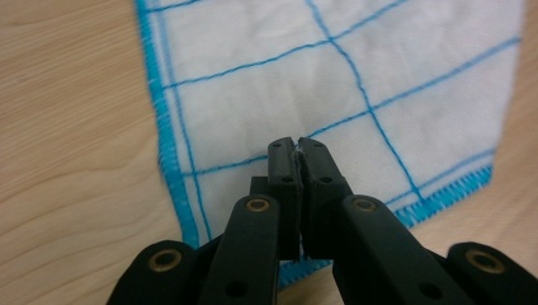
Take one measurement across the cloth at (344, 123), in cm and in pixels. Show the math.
True span: about 15.5 cm
Opposite edges: (157, 123), (501, 123)
Span in pixels = 501 - 157 = 344 px
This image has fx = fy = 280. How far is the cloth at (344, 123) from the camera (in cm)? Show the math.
Distance = focal length * true span / span in pixels = 280 * 15.5 / 344 = 12.6 cm
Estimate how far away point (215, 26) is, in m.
0.146
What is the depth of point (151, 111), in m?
0.128
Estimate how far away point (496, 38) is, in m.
0.140
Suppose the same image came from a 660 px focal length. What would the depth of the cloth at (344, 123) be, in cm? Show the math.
Distance = focal length * true span / span in pixels = 660 * 15.5 / 344 = 29.7 cm
